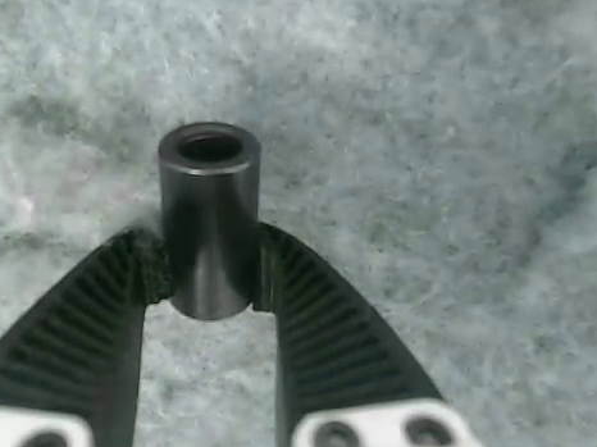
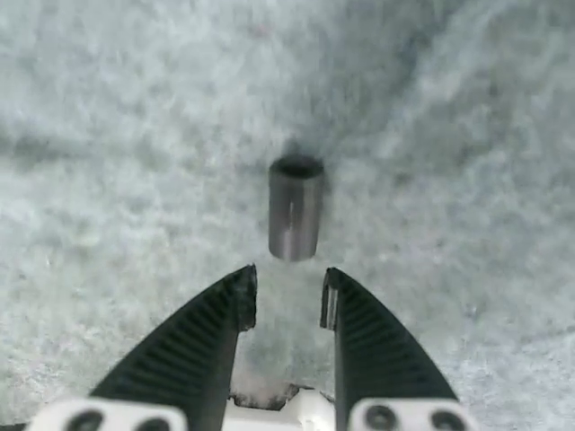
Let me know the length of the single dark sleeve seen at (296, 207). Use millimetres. 39 mm
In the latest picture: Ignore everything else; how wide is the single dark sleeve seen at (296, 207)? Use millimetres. 19 mm
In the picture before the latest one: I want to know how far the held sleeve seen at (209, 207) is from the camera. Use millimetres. 104 mm
